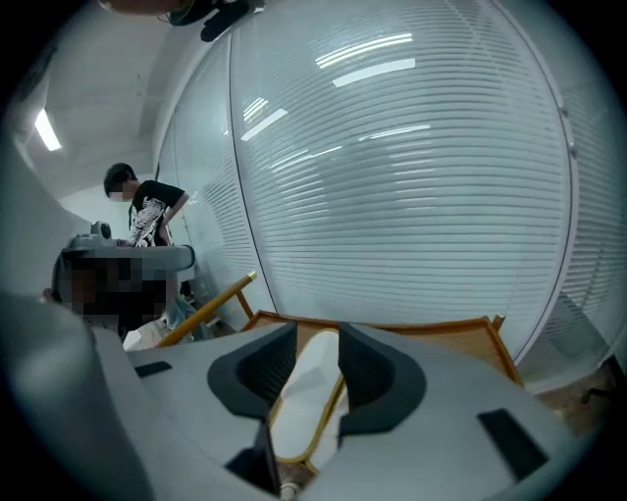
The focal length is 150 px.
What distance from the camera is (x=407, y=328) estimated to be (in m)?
0.274

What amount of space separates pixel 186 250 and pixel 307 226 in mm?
385

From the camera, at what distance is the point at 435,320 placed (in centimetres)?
35.4

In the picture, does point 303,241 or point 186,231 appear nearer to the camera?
point 303,241

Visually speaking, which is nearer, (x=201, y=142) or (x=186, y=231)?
(x=201, y=142)

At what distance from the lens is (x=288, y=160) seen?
441 millimetres

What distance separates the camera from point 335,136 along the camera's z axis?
346mm

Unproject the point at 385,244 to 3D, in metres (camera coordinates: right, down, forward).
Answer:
(0.193, -0.016, 0.377)

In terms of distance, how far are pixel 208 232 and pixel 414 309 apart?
1191 millimetres

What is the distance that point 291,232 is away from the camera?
0.532 m

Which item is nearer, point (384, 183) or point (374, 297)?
point (384, 183)

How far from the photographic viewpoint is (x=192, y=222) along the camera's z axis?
102.9 centimetres

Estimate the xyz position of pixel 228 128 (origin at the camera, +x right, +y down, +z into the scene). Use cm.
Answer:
(-38.8, -55.0, 51.0)

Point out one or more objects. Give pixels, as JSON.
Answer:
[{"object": "slipper", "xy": [309, 393]}]

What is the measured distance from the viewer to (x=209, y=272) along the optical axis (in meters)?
1.144

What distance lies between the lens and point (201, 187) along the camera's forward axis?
0.785m

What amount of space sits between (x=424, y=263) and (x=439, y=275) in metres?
0.054
